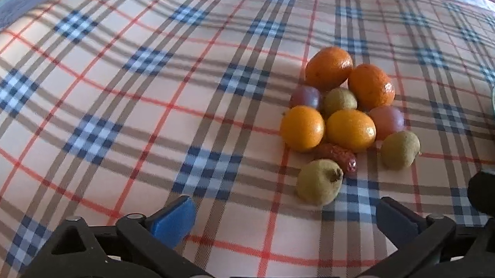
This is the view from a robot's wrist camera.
If the image is split into two equal columns numbered 0 and 1 from the right, which holds the plaid cloth at pixel 145,87, column 0 or column 1?
column 1

If the hand sits mid-frame, which side of it, right or left, has less room to spare because of the orange at pixel 326,71?
right

After exchanging the two side halves of this picture, would the right half contain the red date at pixel 341,156?
no

